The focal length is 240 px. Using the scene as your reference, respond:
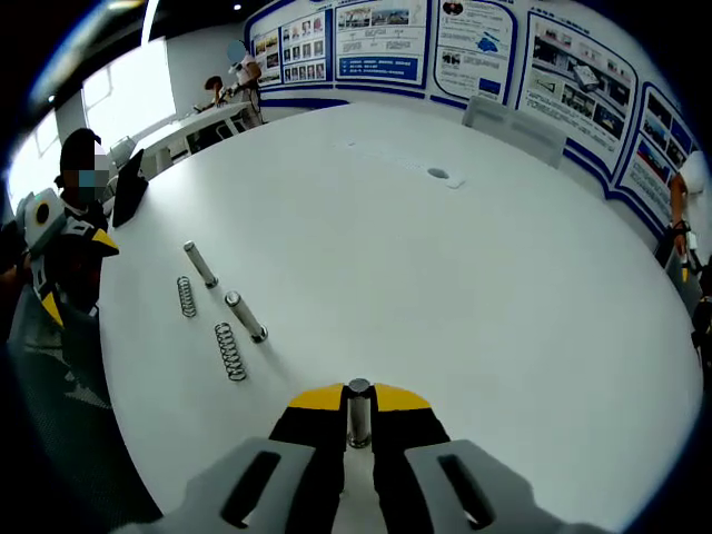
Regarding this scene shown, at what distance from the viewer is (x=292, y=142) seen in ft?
1.63

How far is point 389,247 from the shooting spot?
255 mm

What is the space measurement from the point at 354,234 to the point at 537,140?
0.85 m

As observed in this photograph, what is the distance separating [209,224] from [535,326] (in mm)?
433

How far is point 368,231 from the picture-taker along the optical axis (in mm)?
272

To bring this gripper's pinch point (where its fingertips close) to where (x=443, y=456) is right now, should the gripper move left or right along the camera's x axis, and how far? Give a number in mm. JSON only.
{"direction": "right", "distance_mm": 19}

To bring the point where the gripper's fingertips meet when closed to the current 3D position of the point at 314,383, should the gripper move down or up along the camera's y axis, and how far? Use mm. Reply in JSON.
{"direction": "down", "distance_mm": 20}

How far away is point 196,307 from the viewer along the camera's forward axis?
0.20 metres

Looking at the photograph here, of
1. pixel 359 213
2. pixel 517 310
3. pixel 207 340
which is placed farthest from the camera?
pixel 359 213

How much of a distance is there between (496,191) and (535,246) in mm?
147

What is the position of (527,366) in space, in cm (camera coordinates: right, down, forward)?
(15.4, 8.4, 16.3)

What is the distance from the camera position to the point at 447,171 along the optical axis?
0.40 m

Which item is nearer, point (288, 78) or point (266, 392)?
point (266, 392)

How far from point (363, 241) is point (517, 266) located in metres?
0.19

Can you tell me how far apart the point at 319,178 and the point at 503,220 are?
0.979 ft

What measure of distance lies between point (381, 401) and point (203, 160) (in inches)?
27.35

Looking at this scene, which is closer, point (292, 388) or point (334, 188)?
point (292, 388)

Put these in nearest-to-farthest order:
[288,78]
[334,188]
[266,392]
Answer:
[266,392] → [334,188] → [288,78]

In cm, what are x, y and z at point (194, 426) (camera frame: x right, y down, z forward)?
(-13.5, 12.4, 12.5)

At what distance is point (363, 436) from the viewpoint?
0.421 feet

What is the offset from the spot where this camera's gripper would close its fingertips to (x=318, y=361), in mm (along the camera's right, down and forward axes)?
(-36, 6, 47)

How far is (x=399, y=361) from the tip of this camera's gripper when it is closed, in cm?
5.6

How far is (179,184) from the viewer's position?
40.1 cm

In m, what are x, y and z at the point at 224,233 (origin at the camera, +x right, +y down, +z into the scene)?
(-0.181, -0.055, 0.273)

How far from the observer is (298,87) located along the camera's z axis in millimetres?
2477

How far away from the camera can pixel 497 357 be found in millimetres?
172

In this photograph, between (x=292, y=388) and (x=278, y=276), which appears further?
(x=278, y=276)
